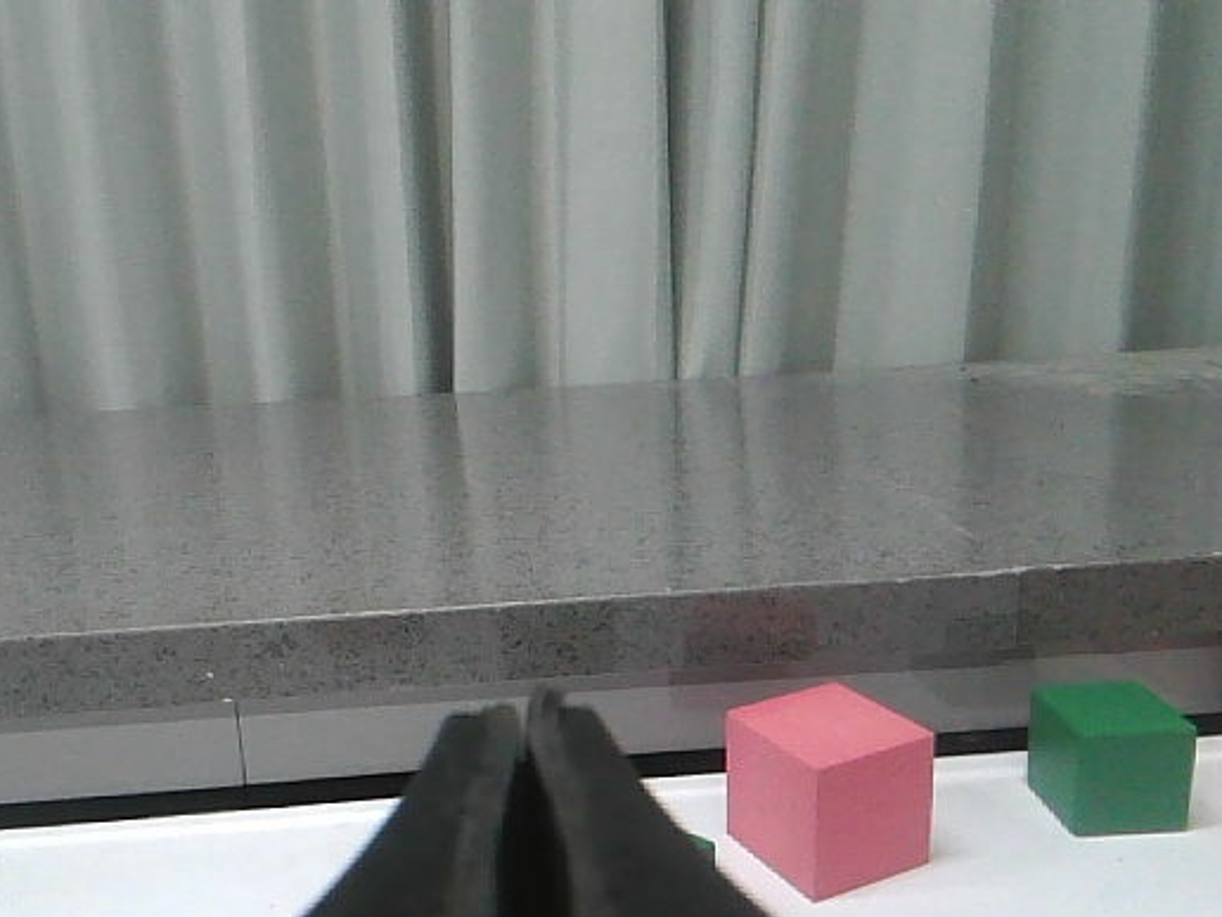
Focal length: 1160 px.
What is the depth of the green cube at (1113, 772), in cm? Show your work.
Physical size ≈ 6.8 cm
Endpoints: (1113, 681), (1113, 835)
Size in the image = 835 - 681 = 154 px
Depth = focal length · physical size / size in the image = 1160 · 6.8 / 154 = 51.2 cm
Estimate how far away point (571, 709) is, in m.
0.121
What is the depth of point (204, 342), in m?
1.159
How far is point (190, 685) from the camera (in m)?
0.544
